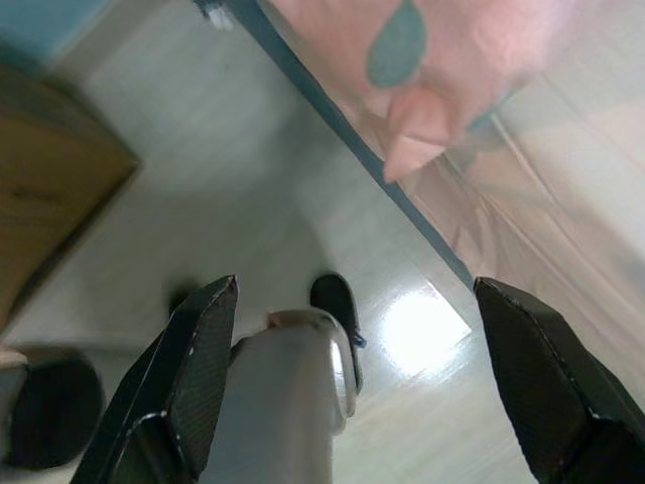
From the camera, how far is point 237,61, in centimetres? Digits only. 63.2
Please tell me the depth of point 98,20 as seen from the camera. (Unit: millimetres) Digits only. 654
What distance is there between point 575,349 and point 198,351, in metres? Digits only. 0.073
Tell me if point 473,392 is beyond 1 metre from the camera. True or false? false
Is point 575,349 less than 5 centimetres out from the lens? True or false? false
